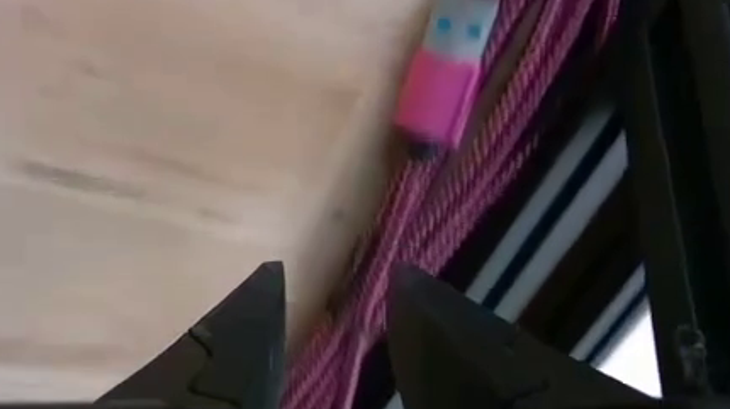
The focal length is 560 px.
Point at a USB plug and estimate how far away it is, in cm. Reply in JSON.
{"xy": [443, 73], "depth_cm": 11.6}
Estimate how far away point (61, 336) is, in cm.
12.7
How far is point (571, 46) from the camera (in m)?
0.122
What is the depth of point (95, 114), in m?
0.104
